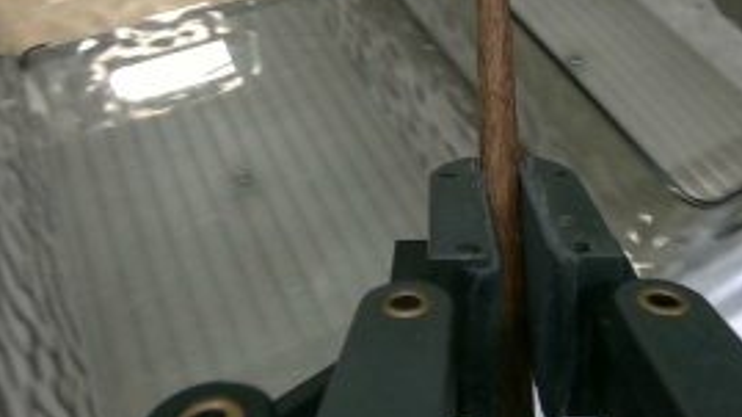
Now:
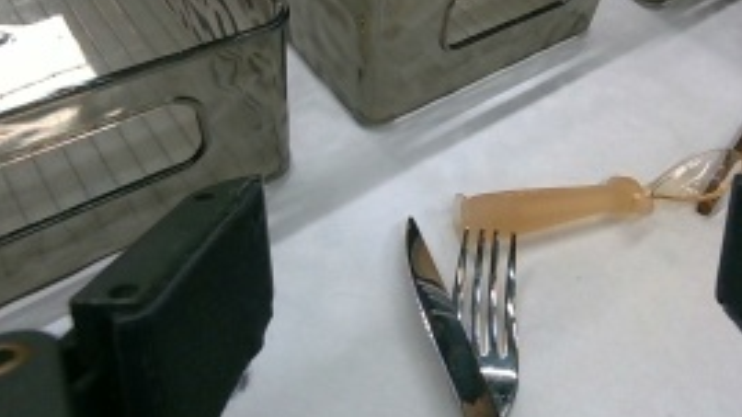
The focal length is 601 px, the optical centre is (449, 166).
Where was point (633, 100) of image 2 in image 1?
out of view
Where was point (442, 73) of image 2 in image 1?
[703, 256]
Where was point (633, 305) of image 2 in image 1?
out of view
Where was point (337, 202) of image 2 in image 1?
hidden
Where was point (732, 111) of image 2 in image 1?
out of view
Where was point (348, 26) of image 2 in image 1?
[628, 221]
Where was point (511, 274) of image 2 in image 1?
out of view
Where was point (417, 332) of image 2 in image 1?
out of view
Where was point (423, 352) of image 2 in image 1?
out of view
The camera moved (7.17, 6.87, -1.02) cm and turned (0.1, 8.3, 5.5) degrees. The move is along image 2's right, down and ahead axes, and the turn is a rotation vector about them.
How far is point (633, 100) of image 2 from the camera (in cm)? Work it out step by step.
Same point in image 1: out of view, so can't triangulate
Estimated depth: about 29.8 cm
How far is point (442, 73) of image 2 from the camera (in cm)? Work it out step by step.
Same point in image 1: (703, 256)
Lens distortion: small
With the camera's turn undone = (703, 256) rotated by (-0.1, -8.3, -5.5) degrees = (613, 233)
Parallax in x = 613 - 442 = 171 px
Pixels from centre = 613 - 449 = 164 px
Depth = (focal length * move right - pixels from centre * move ahead) / parallax = (601 * 7.17 - 164 * (-1.02)) / 171 = (4309.17 - (-167.28)) / 171 = 4476.45 / 171 = 26.2 cm
